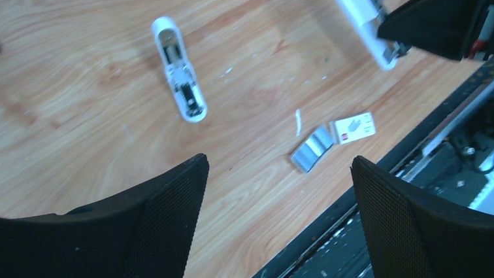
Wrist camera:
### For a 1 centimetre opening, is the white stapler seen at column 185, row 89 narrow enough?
no

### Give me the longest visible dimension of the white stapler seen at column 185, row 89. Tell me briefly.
around 11.3 centimetres

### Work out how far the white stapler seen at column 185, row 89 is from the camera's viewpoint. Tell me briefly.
Close to 30.4 centimetres.

